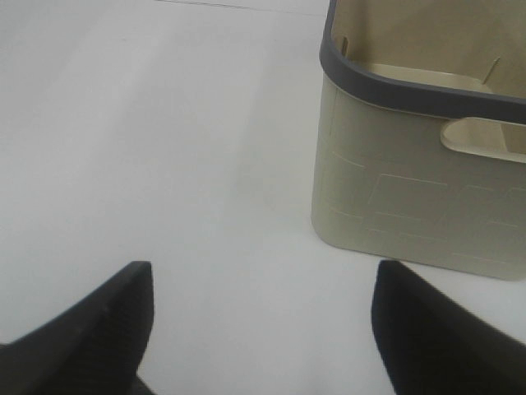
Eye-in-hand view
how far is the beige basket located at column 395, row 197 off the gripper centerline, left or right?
About 4.1 inches right, I think.
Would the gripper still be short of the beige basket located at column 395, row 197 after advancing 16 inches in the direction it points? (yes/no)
No.
